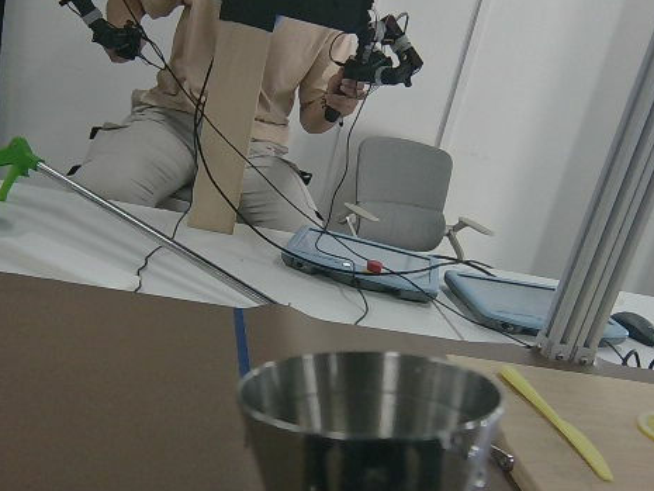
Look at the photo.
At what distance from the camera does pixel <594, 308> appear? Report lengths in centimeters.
75.4 cm
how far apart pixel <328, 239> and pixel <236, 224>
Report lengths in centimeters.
20.5 cm
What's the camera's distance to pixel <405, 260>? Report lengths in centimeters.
129.5 cm
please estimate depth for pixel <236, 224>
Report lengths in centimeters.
138.6 cm
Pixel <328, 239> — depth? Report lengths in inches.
52.2 in
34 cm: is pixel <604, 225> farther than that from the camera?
yes
